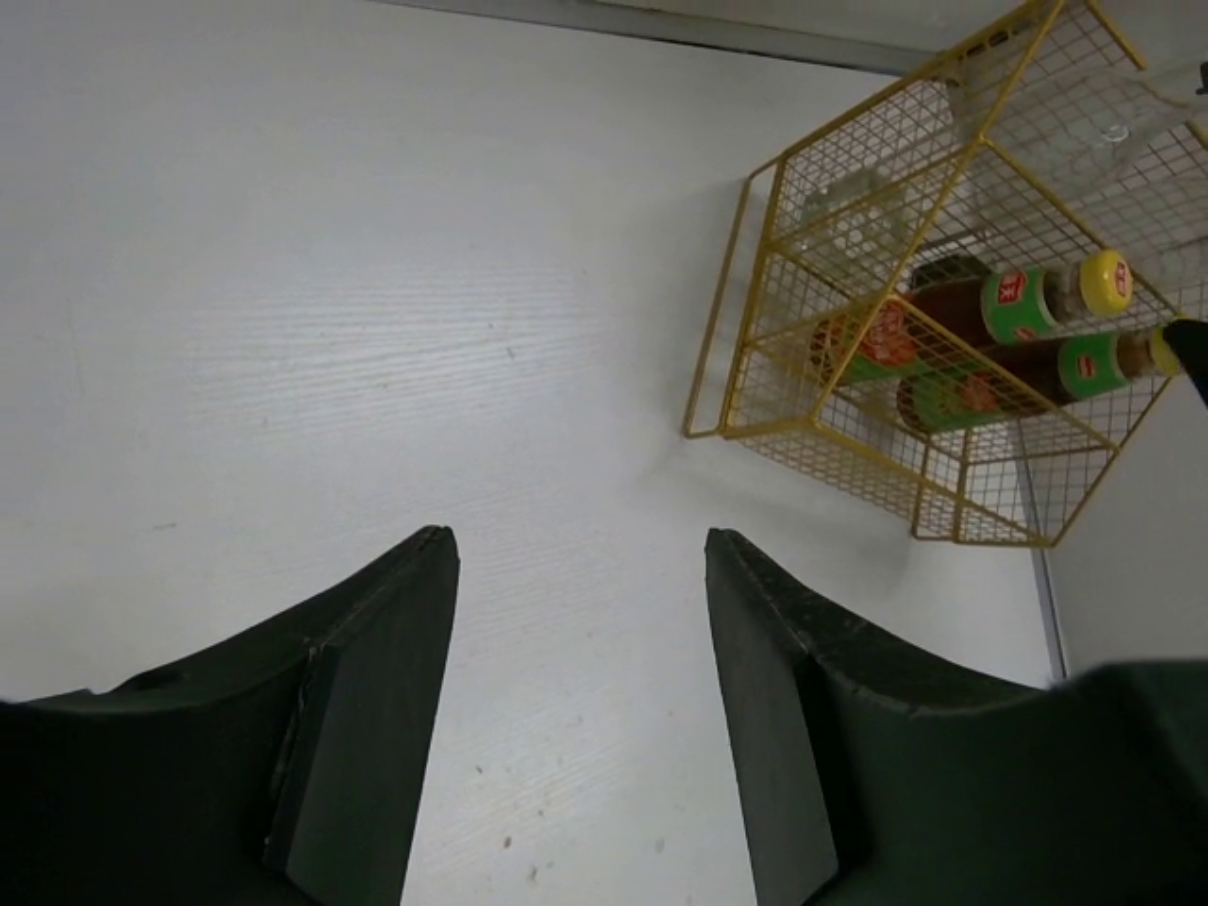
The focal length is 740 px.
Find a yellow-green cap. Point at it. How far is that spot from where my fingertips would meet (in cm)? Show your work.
Where the fingertips would meet: at (580, 544), depth ≈ 14.9 cm
Yellow-green cap: at (1105, 278), depth ≈ 37.1 cm
Ahead = object depth - fingertip depth = 37.1 - 14.9 = 22.2 cm
Right of the fingertips ≈ 25.8 cm
Down from the fingertips ≈ -11.0 cm
Distance = sqrt(ahead^2 + right^2 + down^2) = sqrt(22.2^2 + 25.8^2 + (-11.0)^2) = 35.8 cm
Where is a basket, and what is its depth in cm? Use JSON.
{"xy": [912, 180], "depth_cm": 41.1}
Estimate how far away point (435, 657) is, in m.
0.13
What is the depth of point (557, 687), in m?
0.45
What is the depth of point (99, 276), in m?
0.34
